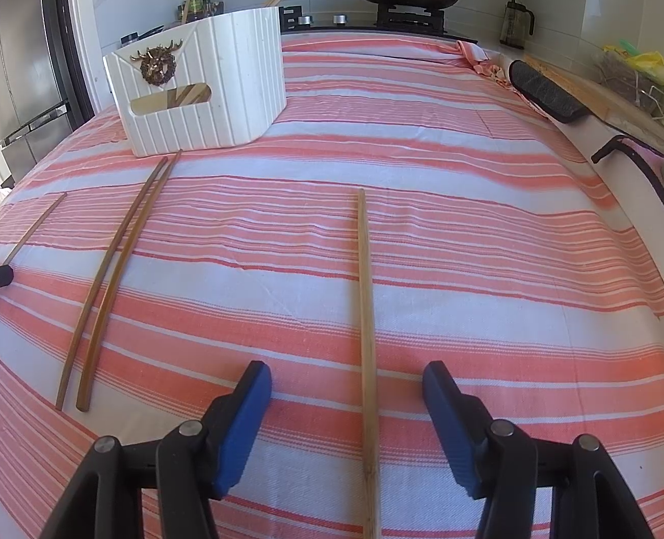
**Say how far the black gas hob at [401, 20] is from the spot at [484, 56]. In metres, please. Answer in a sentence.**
Measured in 3D, the distance from the black gas hob at [401, 20] to the spot at [484, 56] is 0.327 m.

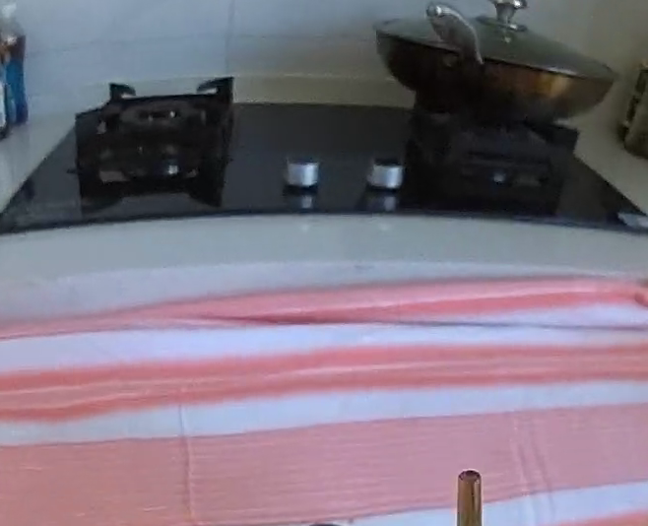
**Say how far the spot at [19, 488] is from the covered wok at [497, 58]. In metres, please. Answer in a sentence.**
Measured in 3D, the distance from the spot at [19, 488] to the covered wok at [497, 58] is 0.591 m.

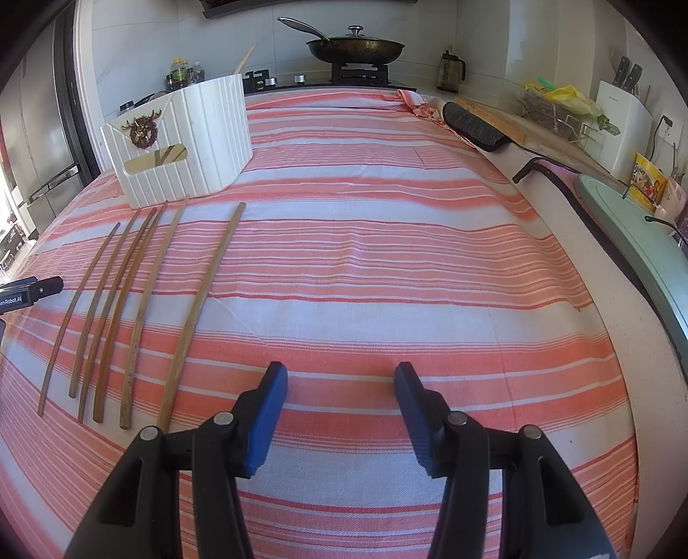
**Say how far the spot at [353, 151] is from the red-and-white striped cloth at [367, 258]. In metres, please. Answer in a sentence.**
Measured in 3D, the distance from the spot at [353, 151] to the red-and-white striped cloth at [367, 258] is 0.202 m.

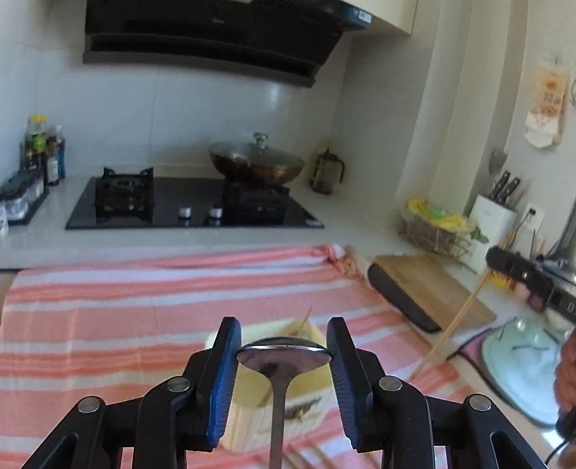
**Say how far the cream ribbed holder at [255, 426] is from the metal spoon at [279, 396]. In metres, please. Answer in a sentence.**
Measured in 3D, the distance from the cream ribbed holder at [255, 426] to the metal spoon at [279, 396] is 0.255 m.

